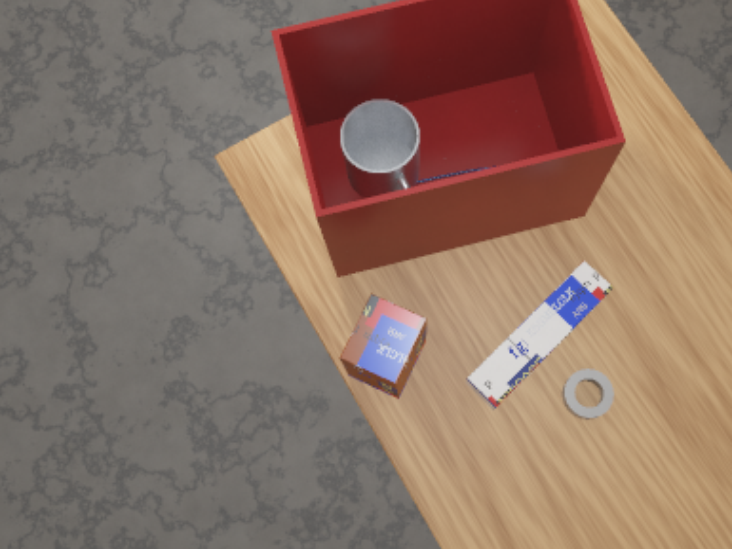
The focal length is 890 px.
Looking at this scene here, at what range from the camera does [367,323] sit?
89.6 centimetres

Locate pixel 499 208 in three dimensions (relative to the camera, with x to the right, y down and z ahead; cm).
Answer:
(14.1, -7.0, 93.1)

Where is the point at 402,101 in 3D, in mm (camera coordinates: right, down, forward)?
(45, -211, 1081)

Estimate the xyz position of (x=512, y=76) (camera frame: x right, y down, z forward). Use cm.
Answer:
(18.1, -24.3, 108.6)

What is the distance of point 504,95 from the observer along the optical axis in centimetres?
108.2

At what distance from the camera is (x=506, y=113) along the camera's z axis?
107.6 cm

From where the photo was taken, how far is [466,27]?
0.947m

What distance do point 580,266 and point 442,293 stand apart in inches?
6.32

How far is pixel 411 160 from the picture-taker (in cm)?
96.7

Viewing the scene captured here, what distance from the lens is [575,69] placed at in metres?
0.911

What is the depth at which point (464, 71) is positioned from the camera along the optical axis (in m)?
1.043

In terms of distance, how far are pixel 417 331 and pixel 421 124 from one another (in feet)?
1.000

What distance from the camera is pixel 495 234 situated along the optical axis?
3.359 feet

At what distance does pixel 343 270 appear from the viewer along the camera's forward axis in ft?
3.335
